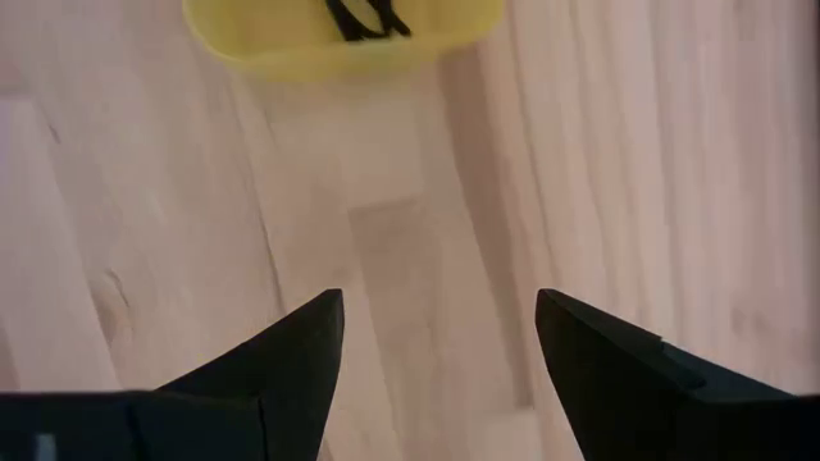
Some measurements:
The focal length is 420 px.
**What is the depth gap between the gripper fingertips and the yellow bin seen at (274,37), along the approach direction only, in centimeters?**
14.5 centimeters more.

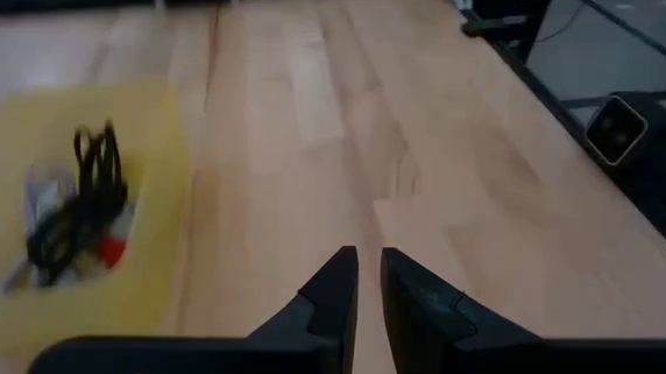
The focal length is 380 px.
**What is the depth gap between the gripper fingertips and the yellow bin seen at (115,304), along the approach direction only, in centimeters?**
6.5 centimeters more.

